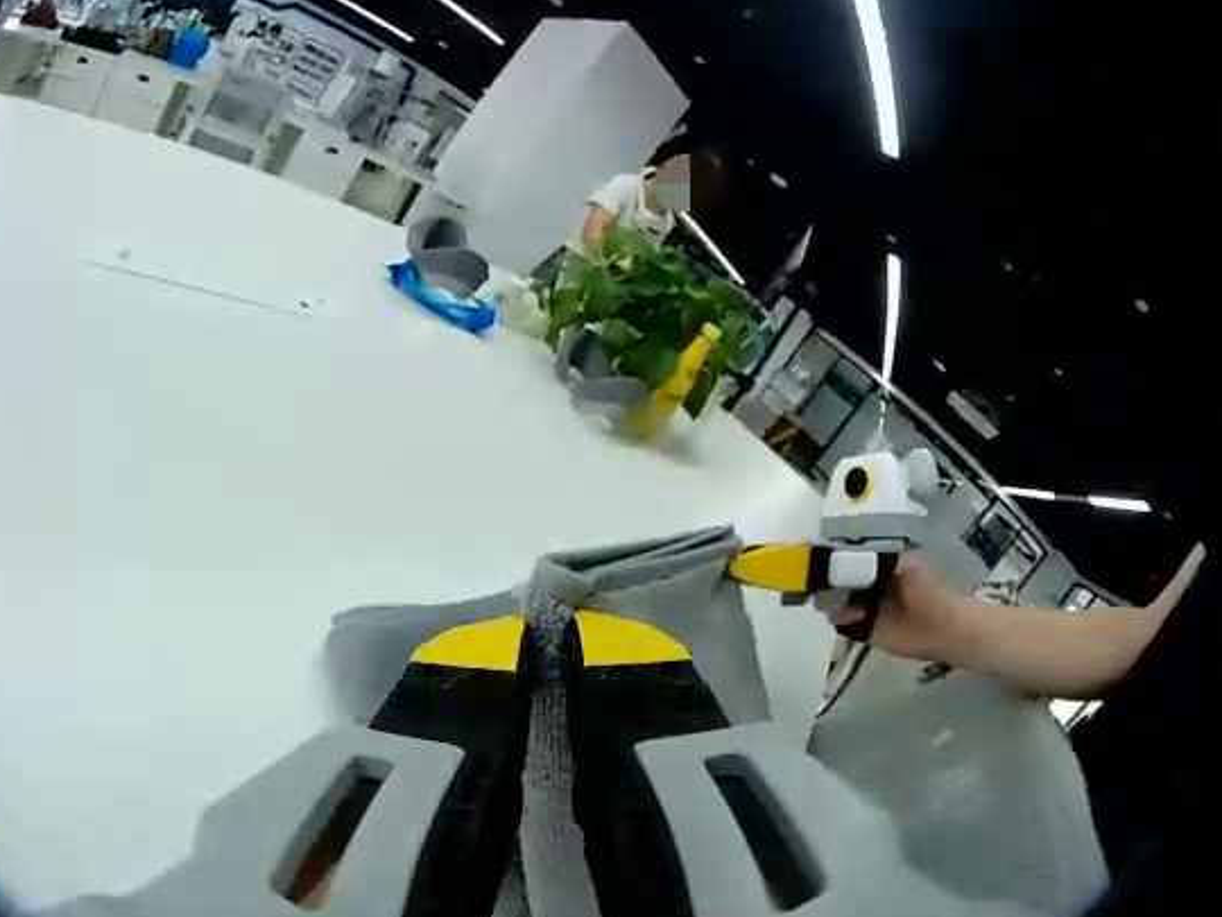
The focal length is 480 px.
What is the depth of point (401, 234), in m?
0.98
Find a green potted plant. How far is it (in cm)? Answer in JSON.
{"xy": [637, 297], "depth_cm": 73.1}
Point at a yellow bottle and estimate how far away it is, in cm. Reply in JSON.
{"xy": [646, 422], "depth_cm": 74.6}
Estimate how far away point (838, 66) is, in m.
2.07
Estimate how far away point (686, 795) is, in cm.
4.4
